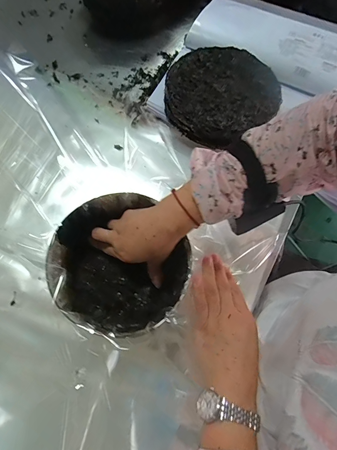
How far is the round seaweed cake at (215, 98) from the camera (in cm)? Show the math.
Edges: (163, 97), (281, 97)
Physical size ≈ 21.9 cm
Size in the image = 281 − 163 = 118 px
Focal length ≈ 290 px
Depth = focal length × physical size ÷ size in the image = 290 × 21.9 ÷ 118 = 53.8 cm
